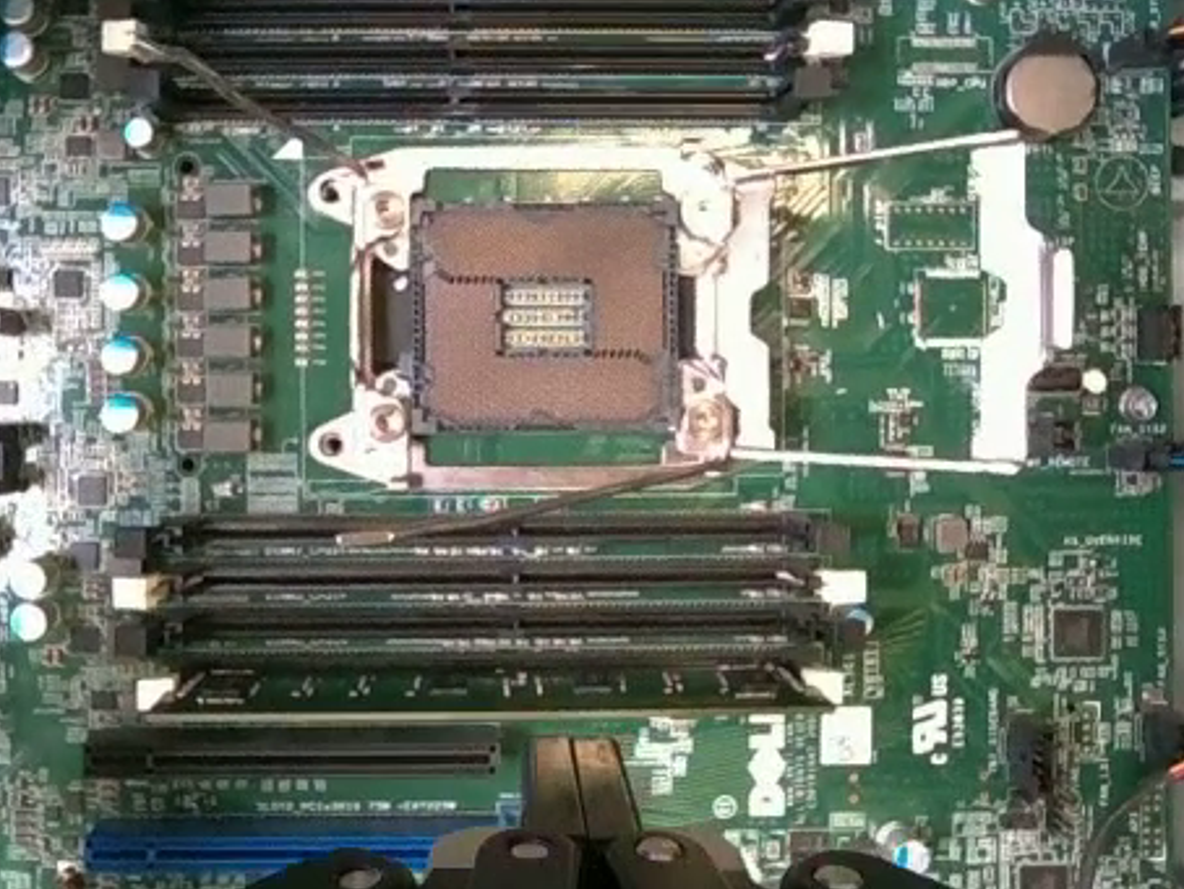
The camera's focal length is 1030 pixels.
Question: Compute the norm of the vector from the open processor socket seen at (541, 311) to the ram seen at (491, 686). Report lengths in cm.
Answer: About 8.3 centimetres

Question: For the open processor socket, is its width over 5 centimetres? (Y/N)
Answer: Y

